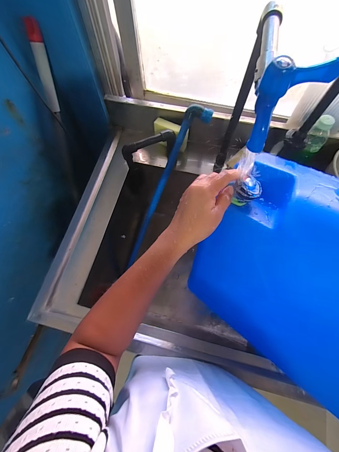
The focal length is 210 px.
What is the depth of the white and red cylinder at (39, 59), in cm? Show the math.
Opposite edges: (28, 16), (58, 114)
Actual size ≈ 26.1 cm
Size in the image = √((58 − 28)² + (114 − 16)²) = 102 px
Depth = focal length × actual size ÷ size in the image = 210 × 26.1 ÷ 102 = 53.7 cm
